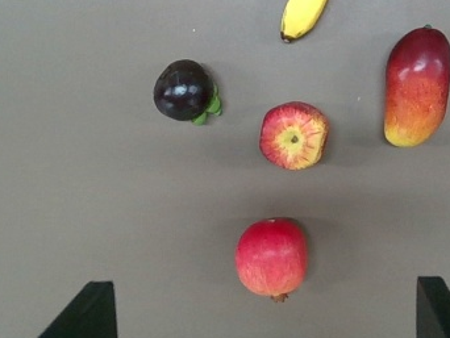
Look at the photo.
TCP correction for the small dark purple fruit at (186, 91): left: 10.3 centimetres and up: 3.9 centimetres
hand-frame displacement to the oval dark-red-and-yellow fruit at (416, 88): right: 11.9 centimetres, up: 4.2 centimetres and forward: 32.6 centimetres
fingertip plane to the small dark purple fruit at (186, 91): 34.0 centimetres
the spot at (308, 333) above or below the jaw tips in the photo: below
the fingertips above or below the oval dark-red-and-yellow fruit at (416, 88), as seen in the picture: below
